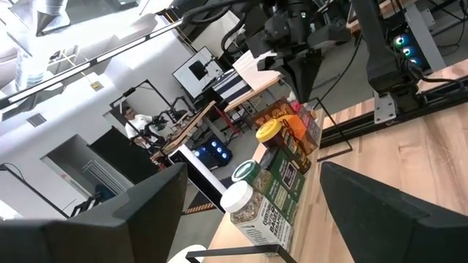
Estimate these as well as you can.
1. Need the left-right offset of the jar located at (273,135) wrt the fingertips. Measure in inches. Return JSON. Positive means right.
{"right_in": 2.1}
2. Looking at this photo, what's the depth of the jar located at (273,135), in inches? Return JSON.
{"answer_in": 15.6}
